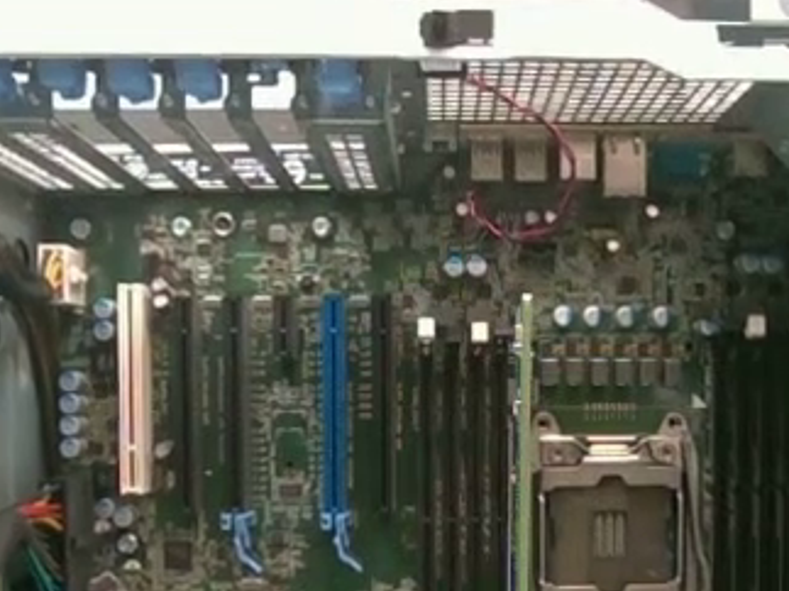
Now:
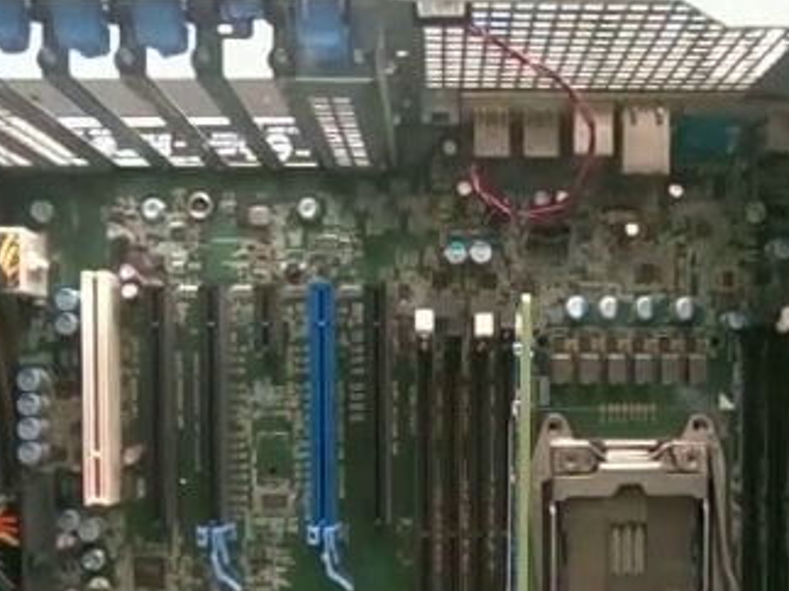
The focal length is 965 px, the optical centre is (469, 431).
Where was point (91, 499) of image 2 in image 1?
[126, 488]
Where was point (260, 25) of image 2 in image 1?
[284, 75]
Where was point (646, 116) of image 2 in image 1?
[624, 145]
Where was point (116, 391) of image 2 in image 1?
[148, 392]
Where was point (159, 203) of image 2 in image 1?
[187, 222]
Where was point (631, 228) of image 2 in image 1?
[612, 244]
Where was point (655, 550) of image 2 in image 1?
[634, 535]
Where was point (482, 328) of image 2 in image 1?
[478, 335]
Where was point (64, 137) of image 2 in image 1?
[104, 165]
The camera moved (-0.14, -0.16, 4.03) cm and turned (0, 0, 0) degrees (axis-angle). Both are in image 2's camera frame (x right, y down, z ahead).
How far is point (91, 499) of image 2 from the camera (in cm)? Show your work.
In image 1: (126, 488)
Lens distortion: small
Without the rotation = (126, 488) rotated by (0, 0, 0) degrees = (126, 488)
Shift in x = 126 - 91 = 35 px
Pixels from centre = 126 - 469 = -343 px
Depth = (focal length * move right - pixels from centre * move ahead) / shift = (965 * (-0.14) - (-343) * 4.03) / 35 = (-135.1 - (-1382.29)) / 35 = 1247.19 / 35 = 35.6 cm
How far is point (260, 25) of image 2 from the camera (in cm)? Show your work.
In image 1: (284, 75)
Lens distortion: small
Without the rotation = (284, 75) rotated by (0, 0, 0) degrees = (284, 75)
Shift in y = 75 - 25 = 50 px
Pixels from centre = 75 - 431 = -356 px
Depth = (focal length * move down - pixels from centre * move ahead) / shift = (965 * (-0.16) - (-356) * 4.03) / 50 = (-154.4 - (-1434.68)) / 50 = 1280.28 / 50 = 25.6 cm
